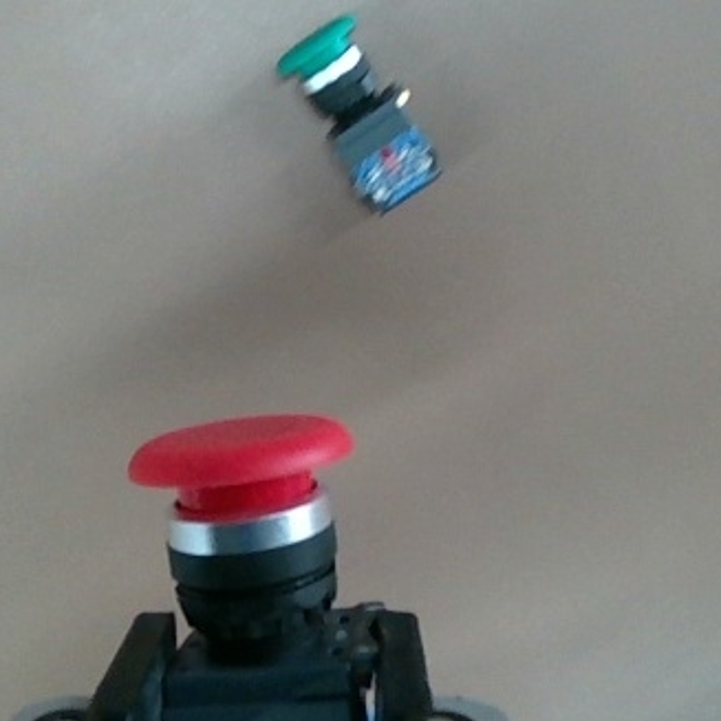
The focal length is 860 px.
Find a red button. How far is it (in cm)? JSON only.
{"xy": [245, 464], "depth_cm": 14.3}
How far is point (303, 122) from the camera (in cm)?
38.5
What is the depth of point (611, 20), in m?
0.38
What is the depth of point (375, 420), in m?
0.44
